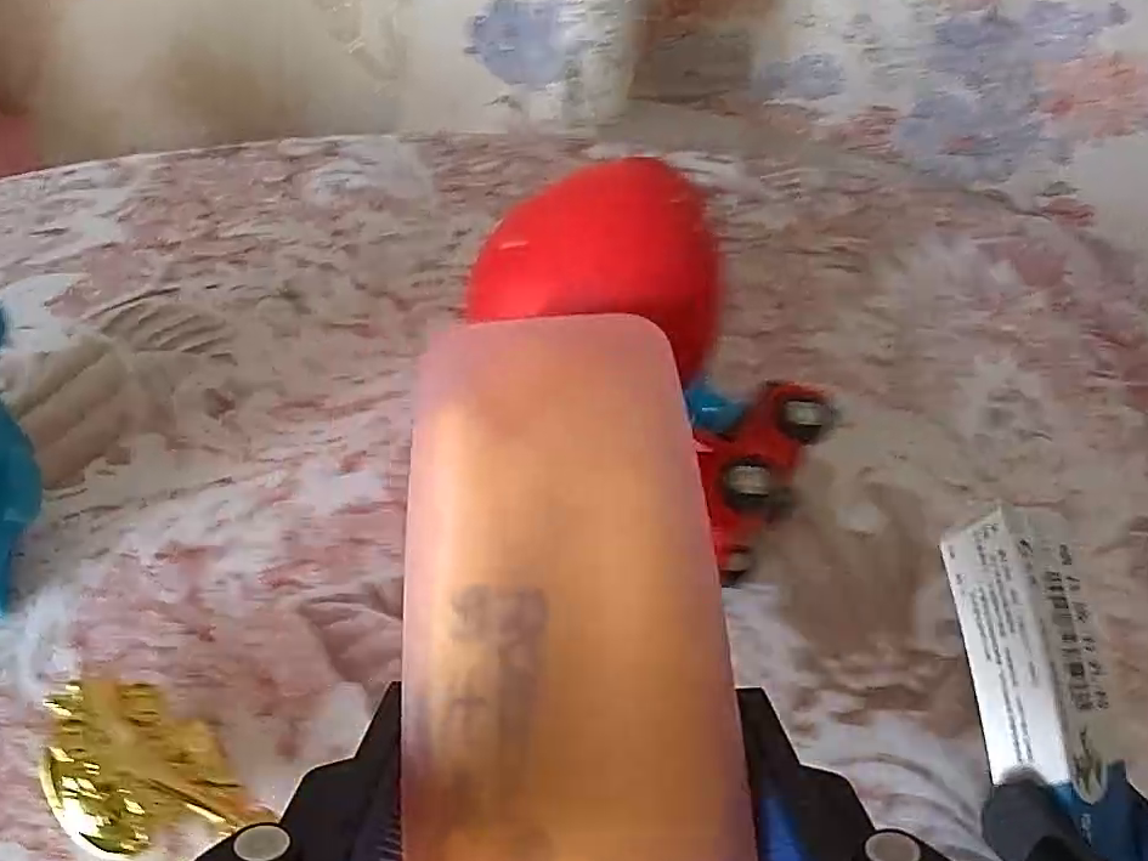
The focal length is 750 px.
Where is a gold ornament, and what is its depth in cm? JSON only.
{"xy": [125, 765], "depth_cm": 12.4}
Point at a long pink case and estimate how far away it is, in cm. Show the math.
Pixel: (575, 644)
Endpoints: (403, 773), (740, 740)
Size in pixels = √((740 − 403)² + (773 − 740)²) = 339 px
Physical size ≈ 4.6 cm
Distance = focal length × physical size ÷ size in pixels = 750 × 4.6 ÷ 339 = 10.2 cm
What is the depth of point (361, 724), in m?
0.154
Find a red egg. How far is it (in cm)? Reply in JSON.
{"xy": [599, 255], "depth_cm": 15.2}
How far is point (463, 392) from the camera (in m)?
0.122
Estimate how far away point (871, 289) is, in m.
0.255
